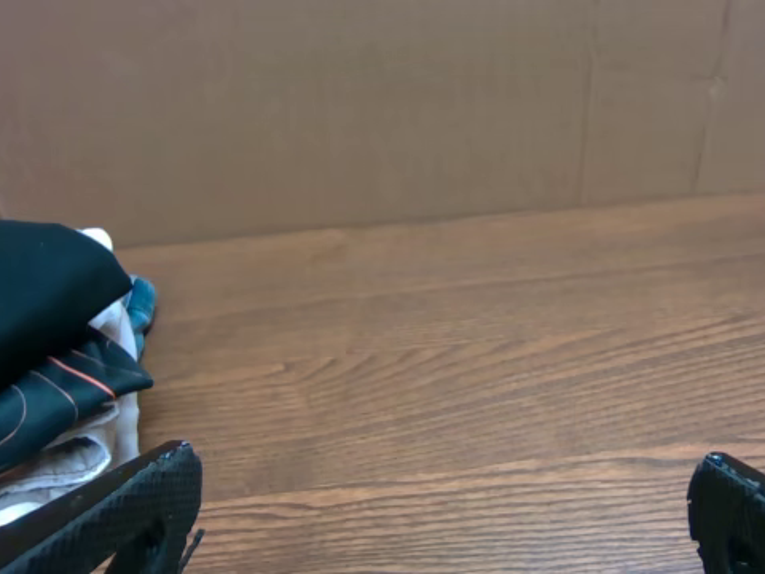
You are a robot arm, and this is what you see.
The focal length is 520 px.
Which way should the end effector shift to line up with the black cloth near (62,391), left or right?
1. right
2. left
2.
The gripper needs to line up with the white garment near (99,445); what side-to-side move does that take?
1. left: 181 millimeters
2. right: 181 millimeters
1.
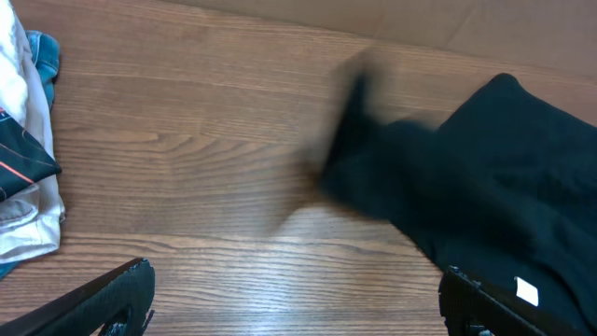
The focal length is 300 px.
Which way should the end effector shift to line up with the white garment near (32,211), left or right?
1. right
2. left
2.
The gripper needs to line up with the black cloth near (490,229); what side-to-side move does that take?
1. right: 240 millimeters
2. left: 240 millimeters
1.
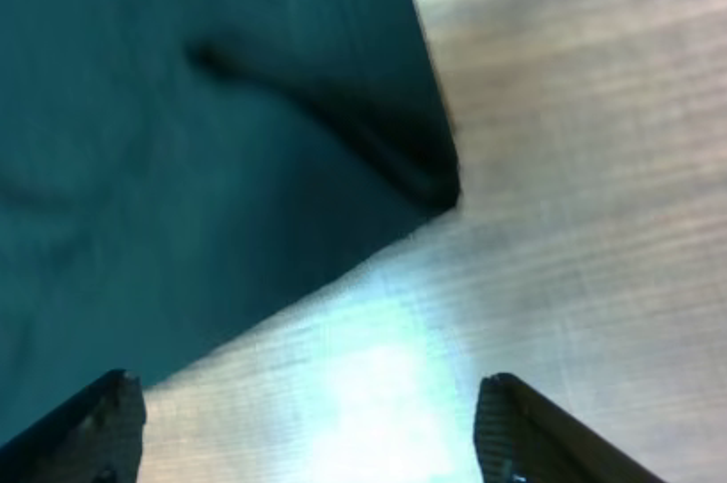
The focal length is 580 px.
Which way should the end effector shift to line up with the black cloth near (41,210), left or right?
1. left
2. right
1.
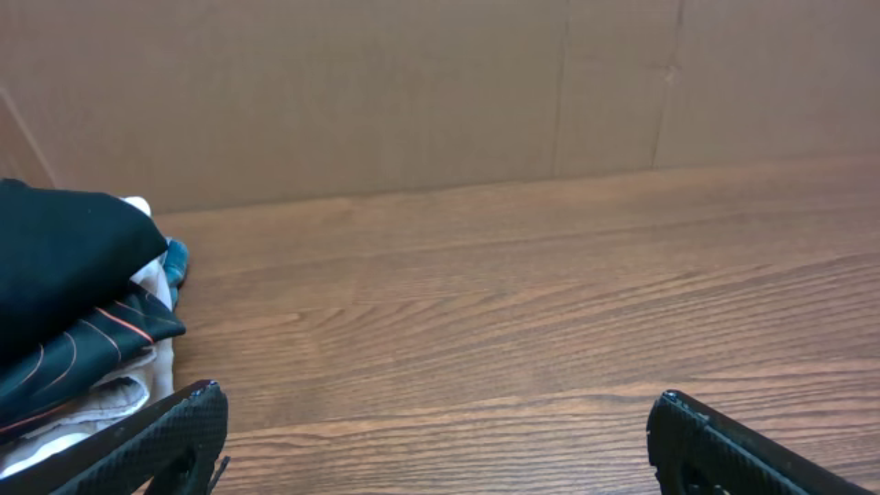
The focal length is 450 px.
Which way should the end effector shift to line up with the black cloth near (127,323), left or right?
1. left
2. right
1.
